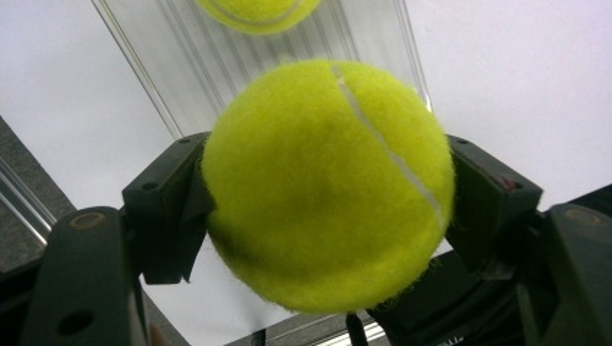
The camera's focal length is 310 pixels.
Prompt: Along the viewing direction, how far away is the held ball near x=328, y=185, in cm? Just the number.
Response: 6.4

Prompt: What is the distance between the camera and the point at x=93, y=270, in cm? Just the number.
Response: 5.6

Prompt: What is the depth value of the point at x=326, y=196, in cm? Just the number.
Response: 6.5

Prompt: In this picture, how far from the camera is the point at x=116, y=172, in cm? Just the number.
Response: 19.7

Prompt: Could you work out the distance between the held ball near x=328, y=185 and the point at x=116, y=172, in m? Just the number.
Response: 0.182

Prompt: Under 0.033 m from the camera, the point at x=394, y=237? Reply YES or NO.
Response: NO.

